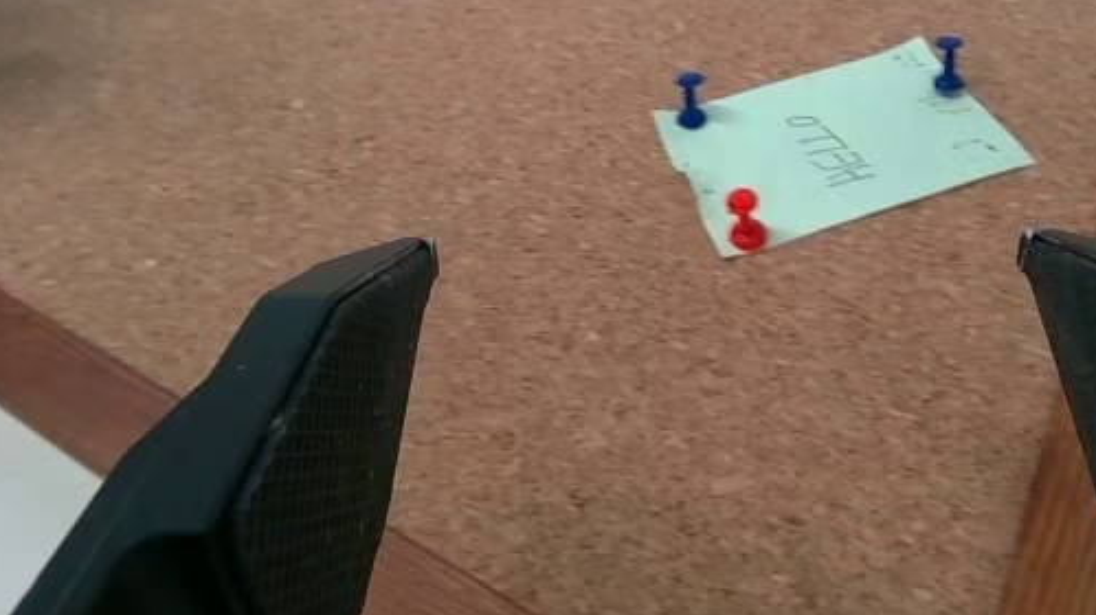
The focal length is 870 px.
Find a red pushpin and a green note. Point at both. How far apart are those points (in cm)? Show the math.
Red pushpin: at (745, 220), depth ≈ 18.3 cm
Green note: at (844, 143), depth ≈ 20.1 cm
Gap across the image ≈ 3.0 cm
Depth gap = 20.1 − 18.3 = 1.8 cm
Distance = √(gap across the image² + depth gap²) = √(3.0² + 1.8²) = 3.5 cm
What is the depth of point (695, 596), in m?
0.132
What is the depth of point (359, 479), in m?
0.077
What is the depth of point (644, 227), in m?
0.189
